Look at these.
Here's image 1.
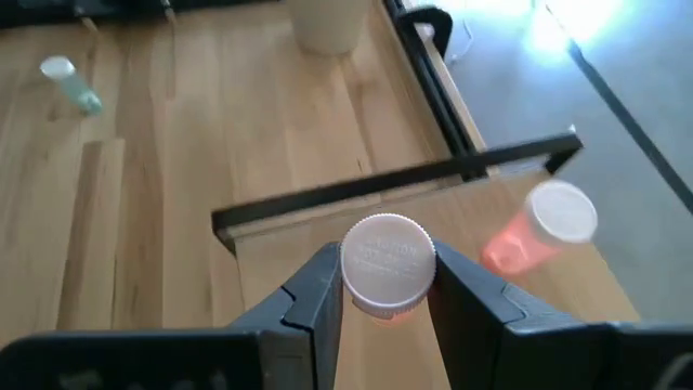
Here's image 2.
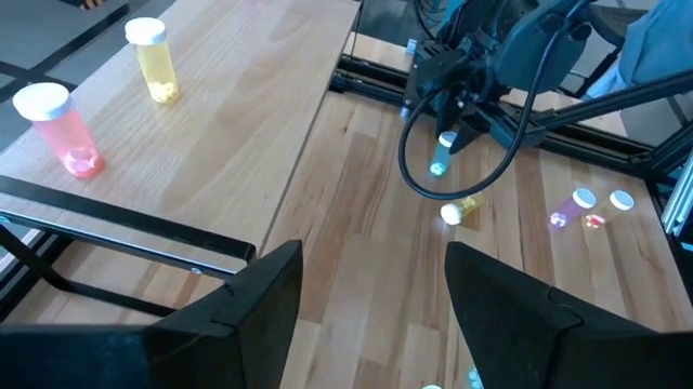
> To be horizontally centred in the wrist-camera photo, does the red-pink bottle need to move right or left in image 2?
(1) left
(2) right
2
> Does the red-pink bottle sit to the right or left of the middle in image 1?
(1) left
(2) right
2
